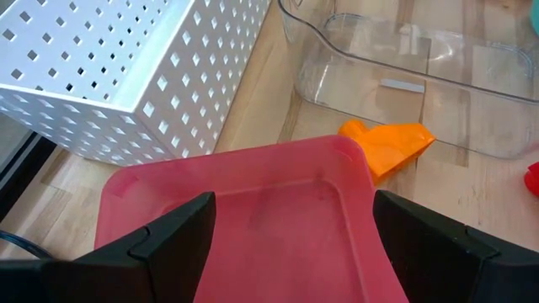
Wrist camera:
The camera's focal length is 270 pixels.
For the shortest reach from an image edge to the white perforated basket near (122, 68), should the arm enter from the left or right edge?
=> left
If a marble started at the white perforated basket near (122, 68) and rolled straight toward the right edge of the photo, would it cross the photo's centre line?
=> yes
